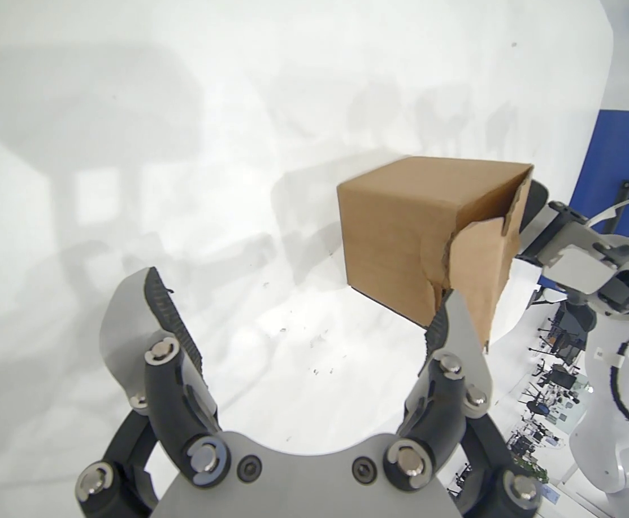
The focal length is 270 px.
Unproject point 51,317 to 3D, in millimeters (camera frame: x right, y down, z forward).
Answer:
(-113, 24, 105)

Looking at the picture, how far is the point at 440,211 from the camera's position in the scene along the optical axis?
127mm

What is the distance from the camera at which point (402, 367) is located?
1.088 feet

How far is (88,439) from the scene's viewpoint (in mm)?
126

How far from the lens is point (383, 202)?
15.2cm

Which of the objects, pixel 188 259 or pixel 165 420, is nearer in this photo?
pixel 165 420

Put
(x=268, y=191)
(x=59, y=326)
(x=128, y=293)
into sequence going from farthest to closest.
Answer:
(x=268, y=191) > (x=59, y=326) > (x=128, y=293)

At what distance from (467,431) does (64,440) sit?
0.609 ft

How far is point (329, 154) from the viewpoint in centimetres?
16.9

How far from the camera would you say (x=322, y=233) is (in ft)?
0.606

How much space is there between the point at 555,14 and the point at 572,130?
0.711 feet

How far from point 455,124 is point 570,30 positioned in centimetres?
27.5

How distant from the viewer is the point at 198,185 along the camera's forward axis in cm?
12.8

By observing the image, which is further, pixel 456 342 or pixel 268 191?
pixel 268 191

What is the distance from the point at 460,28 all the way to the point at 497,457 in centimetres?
27.0

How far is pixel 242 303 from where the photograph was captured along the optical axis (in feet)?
0.533

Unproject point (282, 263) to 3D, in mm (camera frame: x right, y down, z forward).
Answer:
(-20, 3, 172)

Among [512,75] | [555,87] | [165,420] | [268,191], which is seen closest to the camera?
[165,420]

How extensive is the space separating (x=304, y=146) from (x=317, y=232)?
0.053m

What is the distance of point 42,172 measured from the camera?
93mm

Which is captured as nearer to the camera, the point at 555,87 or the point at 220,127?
the point at 220,127

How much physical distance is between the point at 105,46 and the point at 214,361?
0.158 m

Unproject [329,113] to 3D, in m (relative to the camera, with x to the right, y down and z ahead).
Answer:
(0.009, -0.084, 0.160)
